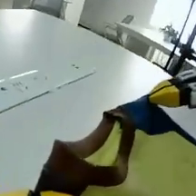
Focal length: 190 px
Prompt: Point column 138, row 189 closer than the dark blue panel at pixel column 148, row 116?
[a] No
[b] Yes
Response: b

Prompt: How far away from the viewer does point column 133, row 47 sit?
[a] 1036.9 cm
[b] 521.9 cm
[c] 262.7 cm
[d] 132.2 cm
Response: c

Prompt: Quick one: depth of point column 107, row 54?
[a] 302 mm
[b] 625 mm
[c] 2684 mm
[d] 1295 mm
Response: b

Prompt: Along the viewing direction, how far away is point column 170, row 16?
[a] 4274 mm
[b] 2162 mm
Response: a

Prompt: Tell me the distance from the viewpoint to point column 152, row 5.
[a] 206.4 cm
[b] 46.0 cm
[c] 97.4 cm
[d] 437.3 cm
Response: d

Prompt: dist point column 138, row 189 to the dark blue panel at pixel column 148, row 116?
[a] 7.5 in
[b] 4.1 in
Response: b

